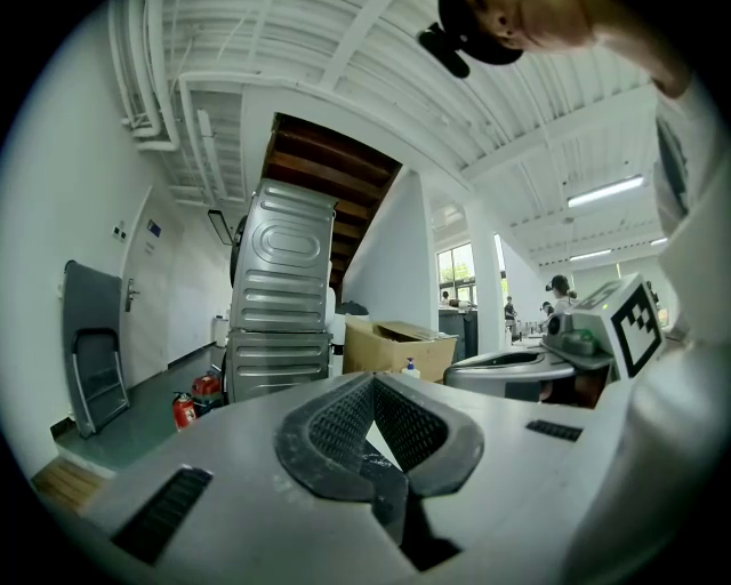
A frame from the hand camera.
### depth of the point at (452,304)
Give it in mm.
2279 millimeters, roughly.

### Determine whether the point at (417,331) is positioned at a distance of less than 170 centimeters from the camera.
Yes

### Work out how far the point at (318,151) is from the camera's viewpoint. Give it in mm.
1242 millimeters, roughly.

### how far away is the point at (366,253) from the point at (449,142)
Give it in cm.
My estimate is 152.4 centimeters.

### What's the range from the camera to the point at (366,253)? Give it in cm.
Maybe 211.9 centimeters.

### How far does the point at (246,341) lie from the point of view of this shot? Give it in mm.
666 millimeters.

